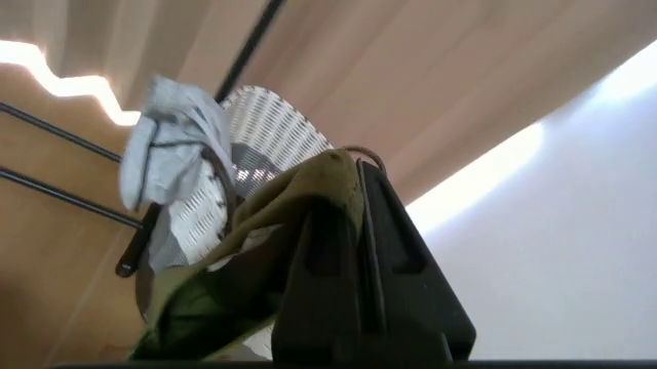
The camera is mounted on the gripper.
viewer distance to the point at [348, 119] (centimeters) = 109
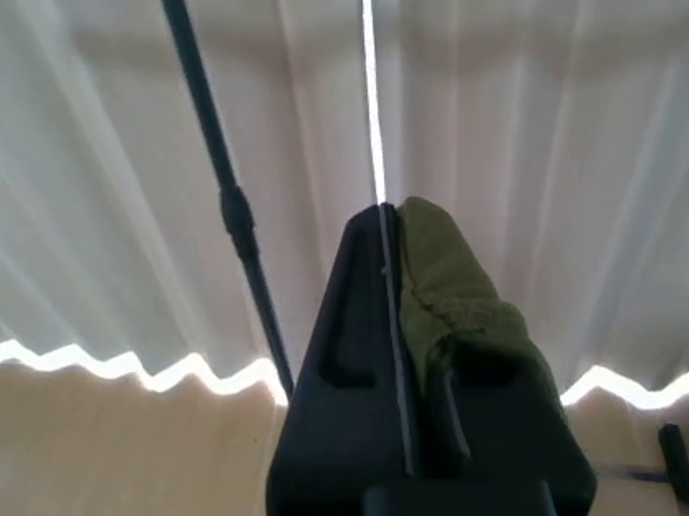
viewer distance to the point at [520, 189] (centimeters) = 82
